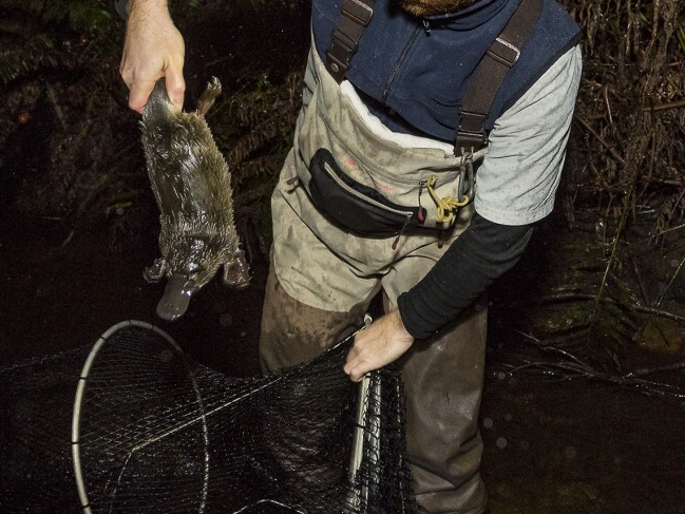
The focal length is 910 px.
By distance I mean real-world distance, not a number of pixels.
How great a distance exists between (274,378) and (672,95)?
278 cm

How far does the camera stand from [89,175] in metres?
5.87

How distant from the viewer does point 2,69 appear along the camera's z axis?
5.47 m

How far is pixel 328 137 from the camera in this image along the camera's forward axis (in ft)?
9.78

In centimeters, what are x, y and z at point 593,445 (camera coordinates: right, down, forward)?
(121, 91, 434)

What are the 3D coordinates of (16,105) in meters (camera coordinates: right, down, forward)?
(-2.03, -0.95, 5.71)

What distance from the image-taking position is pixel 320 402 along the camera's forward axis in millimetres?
3245

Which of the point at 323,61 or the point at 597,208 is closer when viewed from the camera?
the point at 323,61

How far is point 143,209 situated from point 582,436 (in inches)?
115

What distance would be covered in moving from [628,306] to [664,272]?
305 mm

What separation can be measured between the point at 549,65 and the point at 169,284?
128 centimetres

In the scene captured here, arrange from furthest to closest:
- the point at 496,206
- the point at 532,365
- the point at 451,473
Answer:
the point at 532,365, the point at 451,473, the point at 496,206

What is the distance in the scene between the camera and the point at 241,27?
542 centimetres

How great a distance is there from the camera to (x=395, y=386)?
3.16 m

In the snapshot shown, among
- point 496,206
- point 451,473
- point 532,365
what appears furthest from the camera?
point 532,365

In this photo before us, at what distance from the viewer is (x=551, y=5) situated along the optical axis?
8.51 feet

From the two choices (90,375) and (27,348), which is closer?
(90,375)

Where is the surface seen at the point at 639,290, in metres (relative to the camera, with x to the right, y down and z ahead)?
(1.65, 0.19, 4.99)

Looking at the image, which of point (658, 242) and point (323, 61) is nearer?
point (323, 61)

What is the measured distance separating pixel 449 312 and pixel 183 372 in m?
1.19

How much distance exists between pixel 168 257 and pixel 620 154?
2848 mm

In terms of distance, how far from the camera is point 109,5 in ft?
17.8

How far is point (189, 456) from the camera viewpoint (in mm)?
3372
